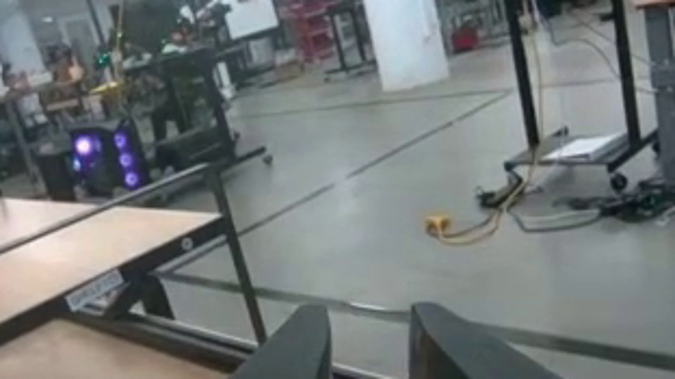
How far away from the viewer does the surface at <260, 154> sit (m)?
about 5.136 metres
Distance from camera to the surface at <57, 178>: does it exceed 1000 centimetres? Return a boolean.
false
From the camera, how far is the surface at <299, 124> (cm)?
about 544.7 centimetres
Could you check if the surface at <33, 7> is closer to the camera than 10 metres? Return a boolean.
true
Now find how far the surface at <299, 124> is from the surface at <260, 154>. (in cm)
about 47.9 centimetres
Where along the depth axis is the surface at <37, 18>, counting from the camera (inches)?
about 192.0 inches
